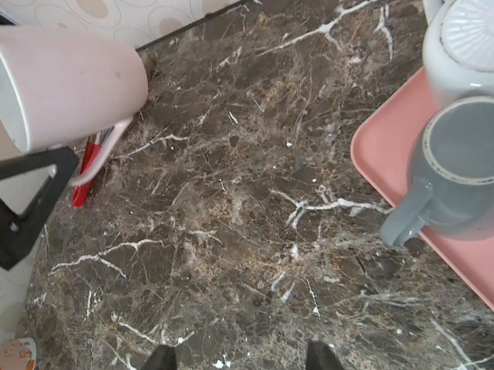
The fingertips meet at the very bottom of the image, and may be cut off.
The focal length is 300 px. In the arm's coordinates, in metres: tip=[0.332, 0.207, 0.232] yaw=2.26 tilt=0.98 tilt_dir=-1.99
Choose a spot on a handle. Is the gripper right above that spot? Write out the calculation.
Handle: at (406, 221)
Where the gripper would land: (374, 328)
Gap right in the image ≈ 0.045 m
Gap up in the image ≈ 0.070 m
Image right, in the arm's axes = (cos(yaw), sin(yaw)) = (cos(2.26), sin(2.26)) = (-0.636, 0.772)
Image up, in the arm's axes = (-sin(yaw), cos(yaw)) = (-0.772, -0.636)
Move = gap right × image right + gap up × image up = 0.045 × (-0.636, 0.772) + 0.070 × (-0.772, -0.636) = (-0.083, -0.010) m
Goal = tip + move = (0.332, 0.207) + (-0.083, -0.010) = (0.249, 0.197) m
Distance to move = √((-0.083)² + (-0.010)²) = 0.084 m
Lined up (within 0.02 m)? 0.084 ≥ 0.02, so no
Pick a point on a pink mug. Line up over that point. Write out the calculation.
Pink mug: at (65, 78)
Where the gripper would land: (374, 328)
Gap right in the image ≈ -0.138 m
Gap up in the image ≈ 0.158 m
Image right, in the arm's axes = (cos(yaw), sin(yaw)) = (cos(2.26), sin(2.26)) = (-0.636, 0.772)
Image up, in the arm's axes = (-sin(yaw), cos(yaw)) = (-0.772, -0.636)
Move = gap right × image right + gap up × image up = -0.138 × (-0.636, 0.772) + 0.158 × (-0.772, -0.636) = (-0.034, -0.207) m
Goal = tip + move = (0.332, 0.207) + (-0.034, -0.207) = (0.298, 0.000) m
Distance to move = √((-0.034)² + (-0.207)²) = 0.210 m
Lined up before moving (within 0.02 m)? 0.210 ≥ 0.02, so no
